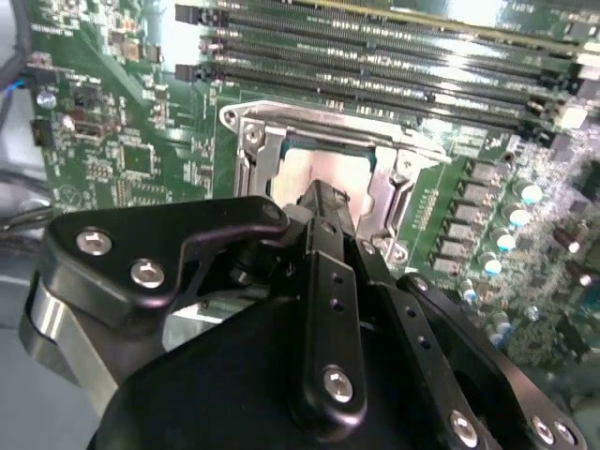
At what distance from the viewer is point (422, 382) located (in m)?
0.072

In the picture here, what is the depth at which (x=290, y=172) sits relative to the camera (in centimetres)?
17.3

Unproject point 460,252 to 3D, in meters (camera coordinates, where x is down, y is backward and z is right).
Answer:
(0.016, -0.194, 0.085)

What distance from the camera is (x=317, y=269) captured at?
92mm

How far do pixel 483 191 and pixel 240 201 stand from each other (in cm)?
11.8

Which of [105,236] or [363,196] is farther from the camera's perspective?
[363,196]

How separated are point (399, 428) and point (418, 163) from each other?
0.414 ft

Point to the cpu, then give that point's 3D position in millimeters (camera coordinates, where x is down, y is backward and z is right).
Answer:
(306, 169), at (-25, -174, 3)

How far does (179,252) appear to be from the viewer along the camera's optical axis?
0.079 m

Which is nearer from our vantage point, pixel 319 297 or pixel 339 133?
pixel 319 297

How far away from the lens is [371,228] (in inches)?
7.27

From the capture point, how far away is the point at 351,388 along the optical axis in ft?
0.207

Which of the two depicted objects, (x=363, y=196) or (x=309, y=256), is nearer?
(x=309, y=256)

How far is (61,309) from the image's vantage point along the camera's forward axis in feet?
0.223

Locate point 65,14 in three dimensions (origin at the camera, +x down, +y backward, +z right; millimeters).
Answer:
(-89, -157, -100)

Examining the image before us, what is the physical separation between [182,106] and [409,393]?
152 mm

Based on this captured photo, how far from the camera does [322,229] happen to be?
121 millimetres

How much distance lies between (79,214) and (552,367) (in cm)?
26.9
